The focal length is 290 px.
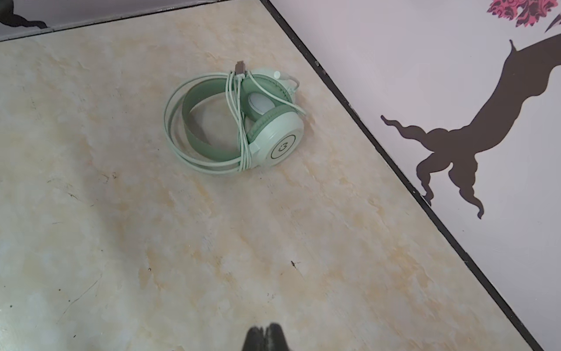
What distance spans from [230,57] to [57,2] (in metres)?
0.332

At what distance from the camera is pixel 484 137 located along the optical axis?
515 millimetres

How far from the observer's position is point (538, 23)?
41.3 cm

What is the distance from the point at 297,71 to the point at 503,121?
37.9cm

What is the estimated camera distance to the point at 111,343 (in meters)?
0.341

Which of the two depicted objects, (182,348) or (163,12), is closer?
(182,348)

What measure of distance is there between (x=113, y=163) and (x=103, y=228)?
0.094 m

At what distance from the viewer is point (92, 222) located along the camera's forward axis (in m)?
0.388

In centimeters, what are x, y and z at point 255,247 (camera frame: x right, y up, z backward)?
(-4.1, -10.1, -44.8)

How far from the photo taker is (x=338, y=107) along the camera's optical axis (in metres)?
0.638

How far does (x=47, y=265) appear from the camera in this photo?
35.1cm

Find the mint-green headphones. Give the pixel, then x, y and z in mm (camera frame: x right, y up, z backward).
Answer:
(242, 124), at (-60, 73, -449)

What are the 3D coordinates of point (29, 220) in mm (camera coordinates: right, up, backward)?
(-327, -55, -365)

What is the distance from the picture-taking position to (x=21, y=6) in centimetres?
49.5

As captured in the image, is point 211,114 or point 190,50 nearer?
point 211,114

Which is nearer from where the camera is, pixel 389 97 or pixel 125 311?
pixel 125 311

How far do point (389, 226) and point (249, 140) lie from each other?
0.297m

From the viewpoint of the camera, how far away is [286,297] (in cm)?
43.2
